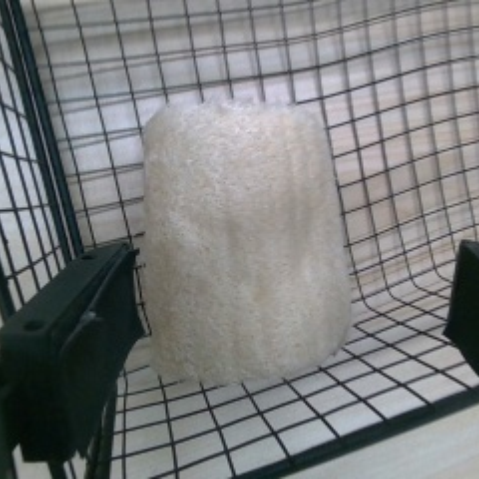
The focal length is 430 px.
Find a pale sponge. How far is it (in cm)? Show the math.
Pixel: (244, 240)
Edge pixels: (230, 100), (255, 380)
Size in the image = sqrt((255 - 230)^2 + (380 - 100)^2) = 281 px
True size ≈ 7.6 cm
Distance = focal length * true size / size in the image = 430 * 7.6 / 281 = 11.6 cm
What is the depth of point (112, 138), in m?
0.160
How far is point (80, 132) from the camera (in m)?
0.157
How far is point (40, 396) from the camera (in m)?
0.064
